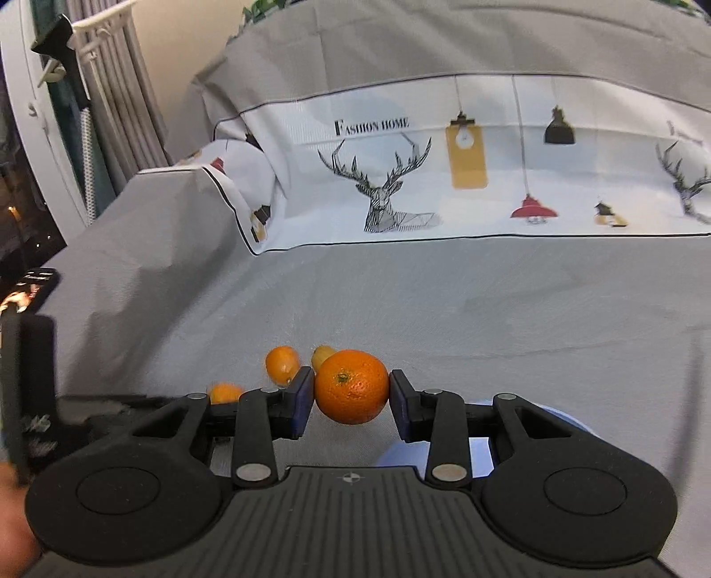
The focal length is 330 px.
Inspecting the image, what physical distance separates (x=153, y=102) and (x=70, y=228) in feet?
1.561

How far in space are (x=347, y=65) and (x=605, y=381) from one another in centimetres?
58.4

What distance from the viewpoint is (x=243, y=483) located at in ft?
0.178

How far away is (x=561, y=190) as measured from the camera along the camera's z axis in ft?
1.498

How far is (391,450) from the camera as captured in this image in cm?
21.9

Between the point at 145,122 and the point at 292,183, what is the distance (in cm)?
63.4

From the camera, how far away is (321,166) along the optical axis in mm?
546

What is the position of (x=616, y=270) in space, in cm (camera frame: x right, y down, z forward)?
(34.1, -3.5, 32.8)

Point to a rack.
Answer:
(107, 31)

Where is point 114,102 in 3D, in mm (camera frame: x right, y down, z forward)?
(-662, -547, 636)

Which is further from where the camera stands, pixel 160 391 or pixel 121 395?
pixel 160 391

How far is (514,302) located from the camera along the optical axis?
33.9 centimetres

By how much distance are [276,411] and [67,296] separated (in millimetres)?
314

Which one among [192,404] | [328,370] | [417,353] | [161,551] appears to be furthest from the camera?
[417,353]

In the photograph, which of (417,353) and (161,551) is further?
(417,353)

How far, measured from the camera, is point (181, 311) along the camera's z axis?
39.2cm

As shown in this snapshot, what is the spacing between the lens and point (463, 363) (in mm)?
299

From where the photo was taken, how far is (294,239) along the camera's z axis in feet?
1.776
